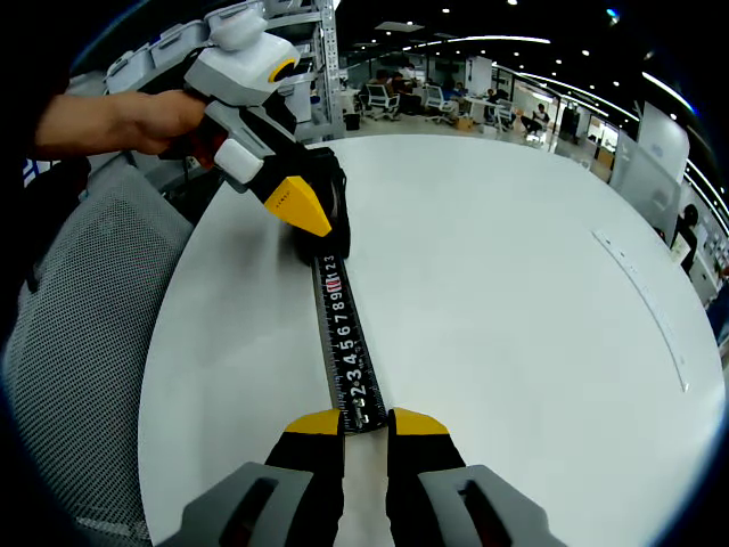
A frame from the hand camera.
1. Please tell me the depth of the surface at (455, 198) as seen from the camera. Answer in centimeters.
Estimated at 28.0 centimeters.
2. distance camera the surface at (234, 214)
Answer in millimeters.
Maybe 287 millimeters.
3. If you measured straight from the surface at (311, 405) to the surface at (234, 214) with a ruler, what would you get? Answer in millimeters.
Straight line: 278 millimeters.
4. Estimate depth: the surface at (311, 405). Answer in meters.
Somewhere near 0.132 meters.
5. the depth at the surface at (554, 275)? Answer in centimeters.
Roughly 19.2 centimeters from the viewpoint.
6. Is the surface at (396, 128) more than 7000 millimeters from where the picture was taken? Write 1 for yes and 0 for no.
0
